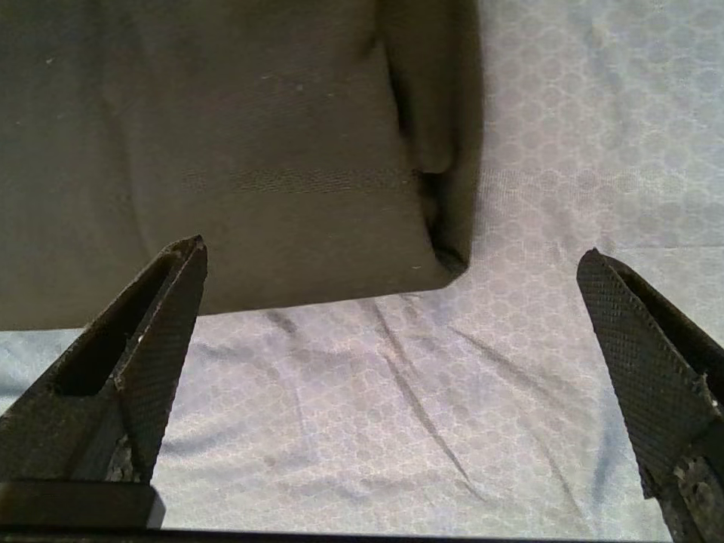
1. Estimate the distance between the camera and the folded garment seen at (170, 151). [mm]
181 millimeters.
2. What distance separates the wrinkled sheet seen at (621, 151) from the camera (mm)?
185 millimeters.
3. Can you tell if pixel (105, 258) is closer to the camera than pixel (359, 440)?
Yes.
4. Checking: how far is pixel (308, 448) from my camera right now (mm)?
273 millimeters.
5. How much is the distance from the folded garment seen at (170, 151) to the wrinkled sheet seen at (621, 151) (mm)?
171 millimeters.
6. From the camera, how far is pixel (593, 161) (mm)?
188 millimeters.
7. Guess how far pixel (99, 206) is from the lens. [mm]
197 millimeters.
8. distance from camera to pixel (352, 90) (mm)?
159 millimeters.
